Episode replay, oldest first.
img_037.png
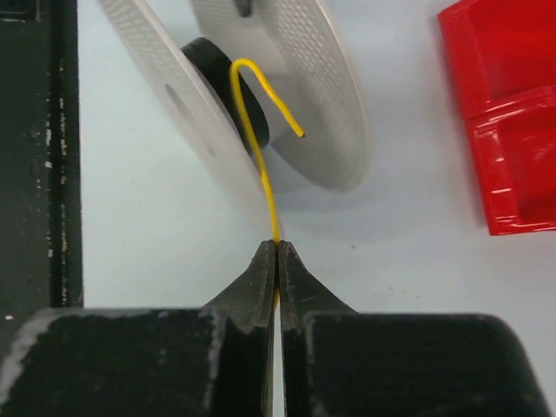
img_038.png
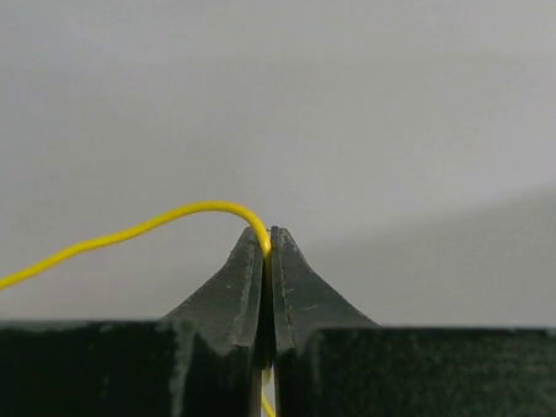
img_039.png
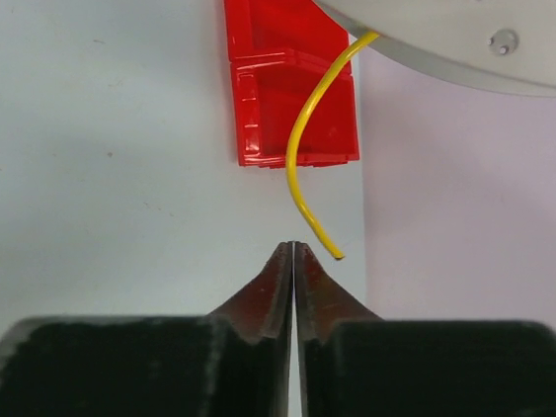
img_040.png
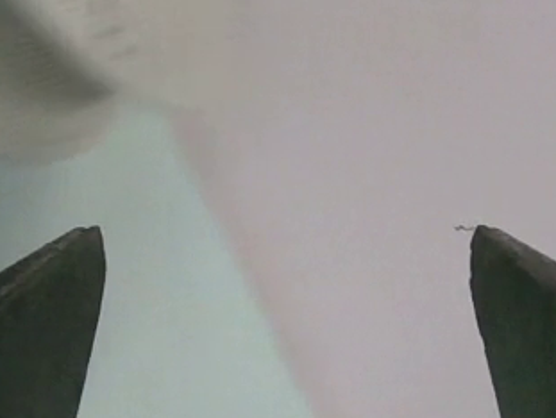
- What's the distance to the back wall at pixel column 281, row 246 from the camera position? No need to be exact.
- 427mm.
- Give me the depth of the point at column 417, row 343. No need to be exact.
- 442mm.
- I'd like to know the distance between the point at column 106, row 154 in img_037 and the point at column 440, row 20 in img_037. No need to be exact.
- 362mm.
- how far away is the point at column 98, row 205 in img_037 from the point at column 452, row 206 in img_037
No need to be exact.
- 352mm.
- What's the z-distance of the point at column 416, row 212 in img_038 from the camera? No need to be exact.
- 540mm.
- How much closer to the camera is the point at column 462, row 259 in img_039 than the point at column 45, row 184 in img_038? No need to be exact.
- 93mm.
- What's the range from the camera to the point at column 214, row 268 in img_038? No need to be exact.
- 629mm.
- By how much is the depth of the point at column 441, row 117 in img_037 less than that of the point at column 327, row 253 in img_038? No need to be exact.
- 201mm.
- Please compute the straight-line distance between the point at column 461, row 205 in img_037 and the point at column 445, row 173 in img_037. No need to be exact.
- 39mm.
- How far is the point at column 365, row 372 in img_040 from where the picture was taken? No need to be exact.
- 457mm.
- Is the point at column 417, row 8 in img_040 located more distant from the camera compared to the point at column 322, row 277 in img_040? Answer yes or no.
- No.
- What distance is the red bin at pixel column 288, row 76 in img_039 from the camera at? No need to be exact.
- 483mm.
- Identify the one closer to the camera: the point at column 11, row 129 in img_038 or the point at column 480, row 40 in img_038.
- The point at column 480, row 40 in img_038.
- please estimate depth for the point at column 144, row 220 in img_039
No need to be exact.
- 391mm.
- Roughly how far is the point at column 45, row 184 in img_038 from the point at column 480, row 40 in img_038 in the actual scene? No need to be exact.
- 590mm.
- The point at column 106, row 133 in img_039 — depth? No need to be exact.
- 366mm.
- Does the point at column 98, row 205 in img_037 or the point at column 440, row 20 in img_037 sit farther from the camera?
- The point at column 440, row 20 in img_037.
